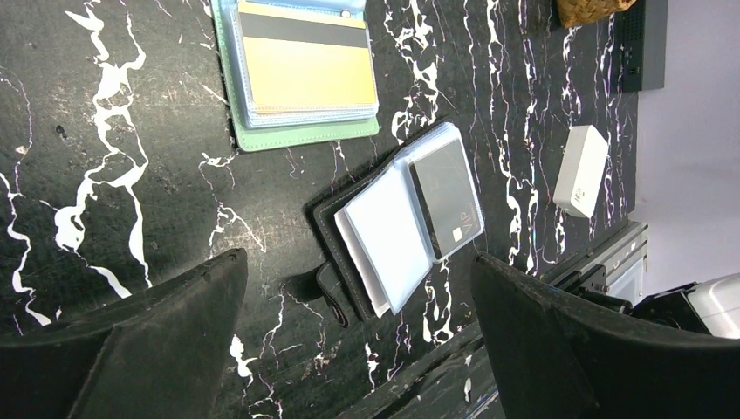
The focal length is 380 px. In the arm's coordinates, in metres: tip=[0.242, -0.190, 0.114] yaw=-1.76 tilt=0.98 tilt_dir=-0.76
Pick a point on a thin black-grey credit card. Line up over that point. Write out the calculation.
Thin black-grey credit card: pixel (440, 175)
Spot straight below the gripper: (253, 228)
Error right in the image: about 0.140 m
Error up in the image: about 0.032 m
Image right, in the arm's axes = (cos(yaw), sin(yaw)) = (cos(-1.76), sin(-1.76)) = (-0.188, -0.982)
Image up, in the arm's axes = (-sin(yaw), cos(yaw)) = (0.982, -0.188)
Move = error right * image right + error up * image up = 0.140 * (-0.188, -0.982) + 0.032 * (0.982, -0.188) = (0.005, -0.143) m
Goal = tip + move = (0.242, -0.190) + (0.005, -0.143) = (0.247, -0.333) m
Length of the move = sqrt(0.005^2 + (-0.143)^2) = 0.143 m
Lined up before the move (within 0.02 m)? 0.143 >= 0.02, so no
